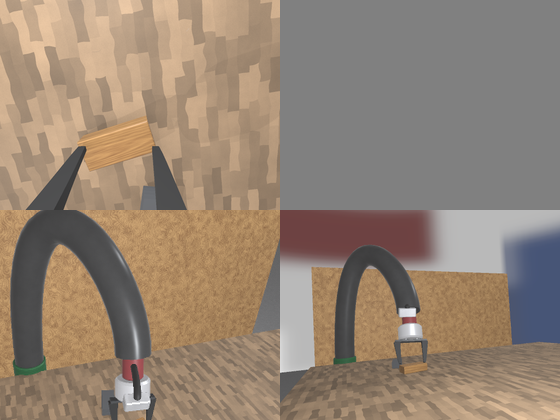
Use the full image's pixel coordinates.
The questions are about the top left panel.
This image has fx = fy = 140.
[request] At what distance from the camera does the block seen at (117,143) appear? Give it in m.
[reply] 0.148 metres
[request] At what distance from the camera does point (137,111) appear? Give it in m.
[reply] 0.165 metres
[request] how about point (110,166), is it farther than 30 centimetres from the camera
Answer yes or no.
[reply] no
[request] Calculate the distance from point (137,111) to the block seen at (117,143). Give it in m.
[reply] 0.042 metres
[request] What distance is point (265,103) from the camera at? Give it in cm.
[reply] 16.6 centimetres
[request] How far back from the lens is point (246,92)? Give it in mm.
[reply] 163 millimetres
